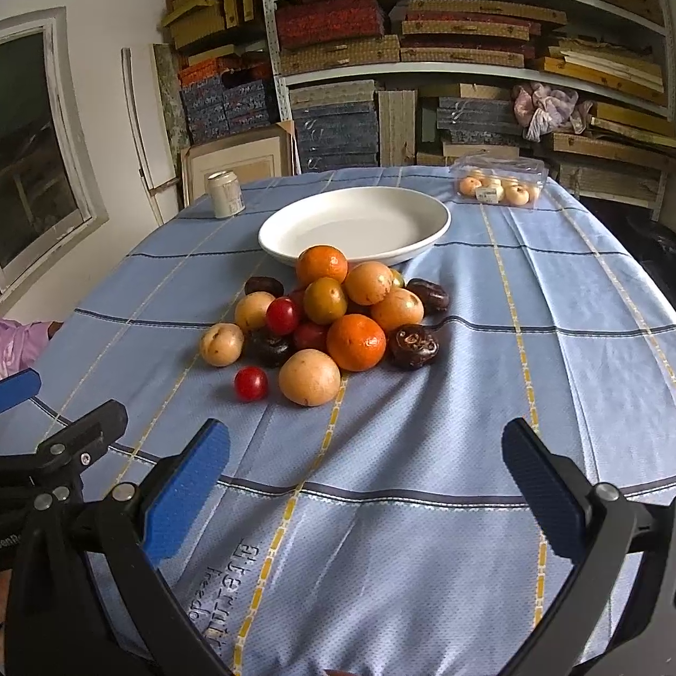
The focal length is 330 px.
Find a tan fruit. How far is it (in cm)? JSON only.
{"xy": [309, 377], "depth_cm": 23.5}
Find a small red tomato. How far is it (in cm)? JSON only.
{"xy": [250, 384], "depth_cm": 24.5}
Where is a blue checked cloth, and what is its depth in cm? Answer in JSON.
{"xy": [559, 320], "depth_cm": 28.8}
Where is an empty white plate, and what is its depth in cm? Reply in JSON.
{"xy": [354, 225], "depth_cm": 46.7}
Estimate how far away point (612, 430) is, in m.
0.190
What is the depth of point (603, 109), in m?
0.897
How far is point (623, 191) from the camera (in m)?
1.078
